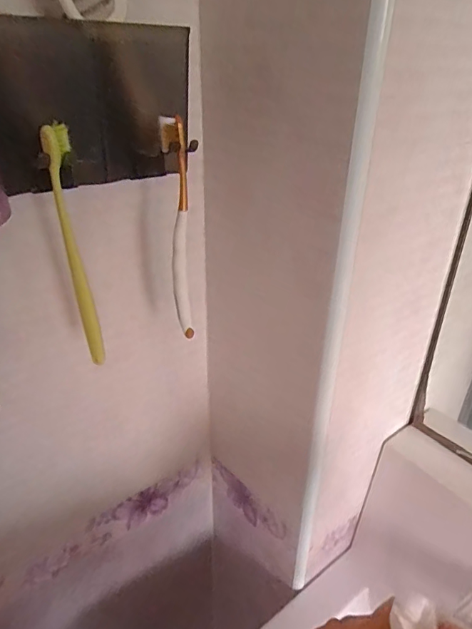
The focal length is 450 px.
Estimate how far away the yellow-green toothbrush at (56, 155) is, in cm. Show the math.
Opposite edges: (52, 124), (99, 364)
Real size across the view ≈ 17.2 cm
Size in the image = √((99 − 52)² + (364 − 124)²) = 245 px
Distance from the camera = focal length × real size ÷ size in the image = 450 × 17.2 ÷ 245 = 31.6 cm
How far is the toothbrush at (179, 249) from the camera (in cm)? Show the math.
Opposite edges: (170, 118), (190, 339)
Real size across the view ≈ 17.8 cm
Size in the image = √((190 − 170)² + (339 − 118)²) = 222 px
Distance from the camera = focal length × real size ÷ size in the image = 450 × 17.8 ÷ 222 = 36.1 cm
